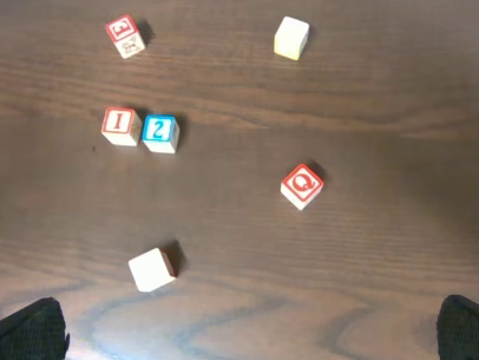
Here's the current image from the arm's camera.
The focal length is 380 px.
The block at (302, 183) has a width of 1.4 in.
